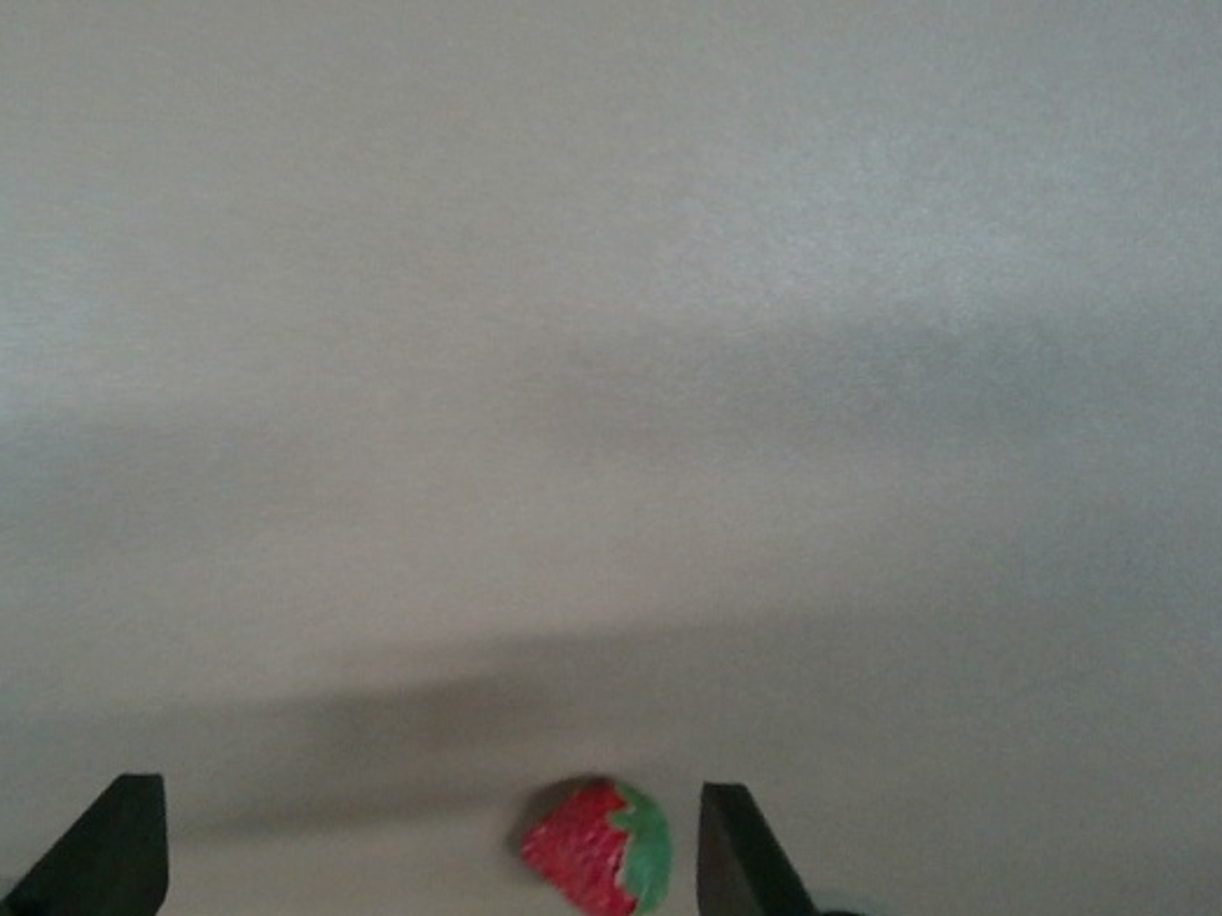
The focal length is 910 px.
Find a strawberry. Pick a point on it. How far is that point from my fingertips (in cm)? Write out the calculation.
Where the fingertips would meet: at (434, 833), depth ~ 16.4 cm
Strawberry: at (601, 849), depth ~ 21.6 cm
Ahead = object depth - fingertip depth = 21.6 - 16.4 = 5.2 cm
Right of the fingertips ~ 3.7 cm
Down from the fingertips ~ 2.3 cm
Distance = sqrt(ahead**2 + right**2 + down**2) = sqrt(5.2**2 + 3.7**2 + 2.3**2) = 6.8 cm
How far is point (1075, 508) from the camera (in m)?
0.229
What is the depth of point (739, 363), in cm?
22.0
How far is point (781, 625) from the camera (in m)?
0.230
